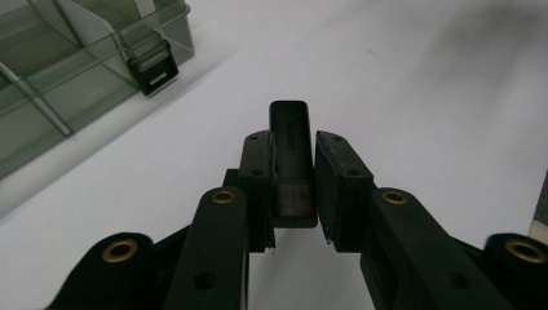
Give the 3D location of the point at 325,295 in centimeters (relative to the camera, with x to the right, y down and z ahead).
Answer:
(2.1, 5.7, 11.4)

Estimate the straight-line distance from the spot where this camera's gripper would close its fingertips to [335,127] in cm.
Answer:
6.2

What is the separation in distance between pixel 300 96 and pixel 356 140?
0.046 m

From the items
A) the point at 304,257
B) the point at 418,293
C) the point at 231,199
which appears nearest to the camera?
the point at 418,293

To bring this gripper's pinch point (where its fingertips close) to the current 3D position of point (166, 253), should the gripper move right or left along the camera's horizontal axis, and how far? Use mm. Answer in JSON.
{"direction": "left", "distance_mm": 35}

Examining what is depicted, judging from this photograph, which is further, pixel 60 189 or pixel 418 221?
pixel 60 189

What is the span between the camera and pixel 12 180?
141 mm

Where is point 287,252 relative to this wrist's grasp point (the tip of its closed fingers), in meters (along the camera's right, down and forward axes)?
(-0.004, 0.035, 0.010)

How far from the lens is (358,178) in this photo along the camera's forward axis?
7.6 cm

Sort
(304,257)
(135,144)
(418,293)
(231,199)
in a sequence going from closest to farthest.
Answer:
1. (418,293)
2. (231,199)
3. (304,257)
4. (135,144)

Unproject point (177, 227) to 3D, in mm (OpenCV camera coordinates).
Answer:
(-44, 33, 128)

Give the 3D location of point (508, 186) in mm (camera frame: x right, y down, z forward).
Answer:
(121, 16, 144)

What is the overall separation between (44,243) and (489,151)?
229 millimetres

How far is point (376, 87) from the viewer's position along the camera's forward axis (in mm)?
185

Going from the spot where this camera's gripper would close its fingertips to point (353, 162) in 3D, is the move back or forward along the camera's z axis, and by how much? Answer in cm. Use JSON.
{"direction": "back", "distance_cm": 3.0}

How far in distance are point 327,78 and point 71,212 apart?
0.164 metres

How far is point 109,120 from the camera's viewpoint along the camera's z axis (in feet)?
0.541

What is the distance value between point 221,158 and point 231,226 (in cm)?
9.2

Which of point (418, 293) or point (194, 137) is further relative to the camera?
point (194, 137)

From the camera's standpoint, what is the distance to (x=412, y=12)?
0.240m

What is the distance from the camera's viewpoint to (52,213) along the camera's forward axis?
131 mm

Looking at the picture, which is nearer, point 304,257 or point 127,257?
point 127,257

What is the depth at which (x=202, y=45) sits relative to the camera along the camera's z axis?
0.207m

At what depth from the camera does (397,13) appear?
23.9cm

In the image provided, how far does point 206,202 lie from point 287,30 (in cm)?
18.9

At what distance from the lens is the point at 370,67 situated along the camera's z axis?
19.7 centimetres

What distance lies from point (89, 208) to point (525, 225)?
20.7 cm
